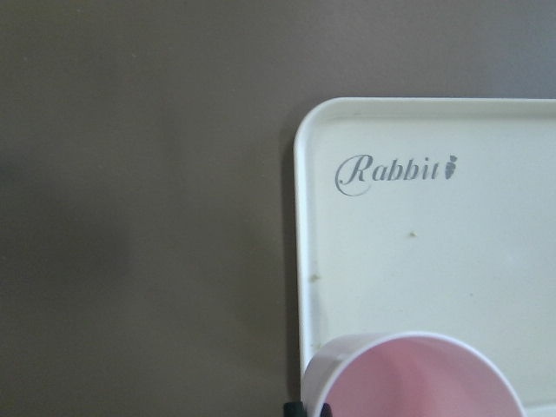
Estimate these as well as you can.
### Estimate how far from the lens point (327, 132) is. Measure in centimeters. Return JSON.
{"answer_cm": 26.6}

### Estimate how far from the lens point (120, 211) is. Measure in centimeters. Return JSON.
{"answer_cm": 24.5}

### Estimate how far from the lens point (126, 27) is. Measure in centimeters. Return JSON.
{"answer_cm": 25.4}

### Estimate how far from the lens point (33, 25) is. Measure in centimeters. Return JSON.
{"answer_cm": 24.6}

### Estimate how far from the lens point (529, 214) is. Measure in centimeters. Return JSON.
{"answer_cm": 28.5}

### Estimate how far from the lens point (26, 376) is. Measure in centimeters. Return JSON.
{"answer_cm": 23.0}

